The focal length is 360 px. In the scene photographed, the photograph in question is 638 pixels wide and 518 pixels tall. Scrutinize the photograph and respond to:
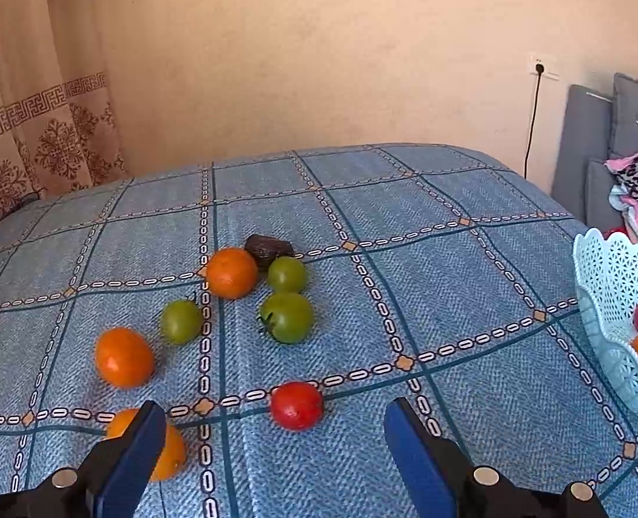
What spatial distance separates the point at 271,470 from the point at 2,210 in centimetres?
65.9

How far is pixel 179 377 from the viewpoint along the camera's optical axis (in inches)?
8.11

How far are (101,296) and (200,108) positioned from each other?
3.042 feet

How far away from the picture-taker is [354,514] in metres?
0.14

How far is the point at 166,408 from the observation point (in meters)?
0.19

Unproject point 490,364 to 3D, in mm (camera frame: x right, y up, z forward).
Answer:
(116, -66, 214)

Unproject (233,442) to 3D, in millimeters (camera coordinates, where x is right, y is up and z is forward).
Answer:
(-45, -98, 171)

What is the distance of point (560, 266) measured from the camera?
0.971ft

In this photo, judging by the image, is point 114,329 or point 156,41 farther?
point 156,41

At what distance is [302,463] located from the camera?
0.16 metres

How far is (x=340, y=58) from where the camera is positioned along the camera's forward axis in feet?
3.32

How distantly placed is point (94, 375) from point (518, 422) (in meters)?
0.27

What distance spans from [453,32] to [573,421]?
1245 mm

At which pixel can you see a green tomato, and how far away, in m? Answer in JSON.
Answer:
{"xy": [180, 321], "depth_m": 0.221}

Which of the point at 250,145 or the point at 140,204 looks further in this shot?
the point at 250,145

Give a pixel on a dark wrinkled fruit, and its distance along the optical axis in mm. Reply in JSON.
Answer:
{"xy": [268, 246], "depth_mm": 276}

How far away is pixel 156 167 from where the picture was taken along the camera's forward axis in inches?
42.62

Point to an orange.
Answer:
[172,453]

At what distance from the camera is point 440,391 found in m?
0.20

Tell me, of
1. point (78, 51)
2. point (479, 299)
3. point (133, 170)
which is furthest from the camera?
point (133, 170)

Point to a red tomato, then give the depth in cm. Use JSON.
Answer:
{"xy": [297, 405], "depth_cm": 17.2}
